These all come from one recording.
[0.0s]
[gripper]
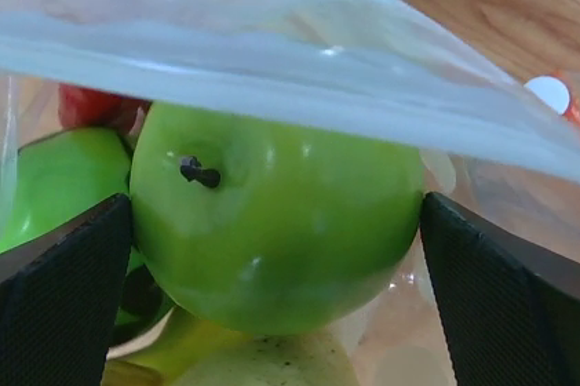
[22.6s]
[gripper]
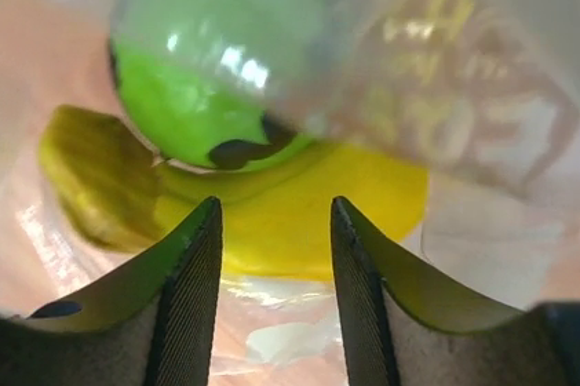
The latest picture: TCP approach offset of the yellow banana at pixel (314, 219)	13 mm.
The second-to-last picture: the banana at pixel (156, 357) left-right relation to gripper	Left.
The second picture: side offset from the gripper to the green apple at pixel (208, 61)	22 mm left.
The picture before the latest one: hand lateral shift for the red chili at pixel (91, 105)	67 mm left.
